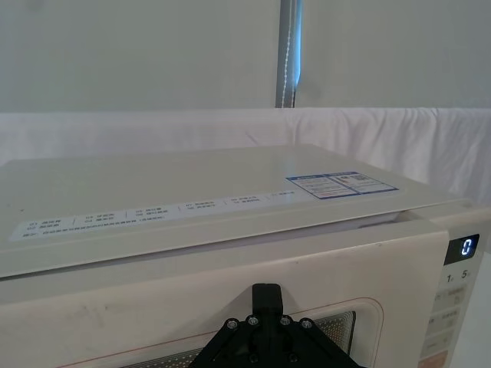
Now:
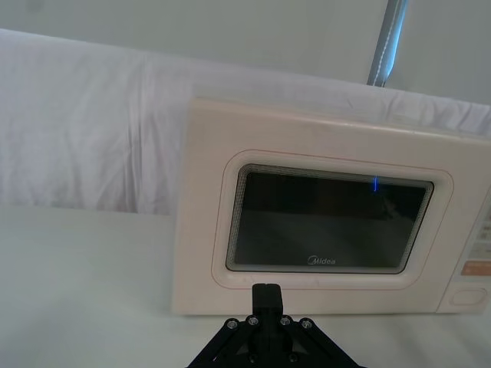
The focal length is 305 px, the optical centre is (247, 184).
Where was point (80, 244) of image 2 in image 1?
out of view
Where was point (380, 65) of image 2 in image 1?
[285, 74]
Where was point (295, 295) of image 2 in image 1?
out of view
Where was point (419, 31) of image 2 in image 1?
[320, 30]
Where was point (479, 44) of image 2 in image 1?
[382, 38]
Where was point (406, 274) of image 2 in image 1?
out of view
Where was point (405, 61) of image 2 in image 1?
[312, 65]
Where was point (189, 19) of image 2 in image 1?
[37, 50]
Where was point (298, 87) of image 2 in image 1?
[178, 127]
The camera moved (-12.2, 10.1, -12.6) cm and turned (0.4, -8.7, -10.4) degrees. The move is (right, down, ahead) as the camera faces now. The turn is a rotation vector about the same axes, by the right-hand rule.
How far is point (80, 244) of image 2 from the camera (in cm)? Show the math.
Same point in image 1: out of view, so can't triangulate
Depth ≈ 46.5 cm
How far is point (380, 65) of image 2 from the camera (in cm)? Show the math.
Same point in image 1: (285, 74)
Lens distortion: small
With the camera's turn undone = (285, 74) rotated by (-0.4, 8.7, 10.4) degrees = (353, 86)
Disparity in x = 353 - 380 = -27 px
Pixels from centre = 353 - 247 = 106 px
Depth = (focal length * move right - pixels from centre * move ahead) / disparity = (305 * (-12.2) - 106 * (-12.6)) / (-27) = (-3721 - (-1335.6)) / (-27) = -2385.4 / (-27) = 88.3 cm
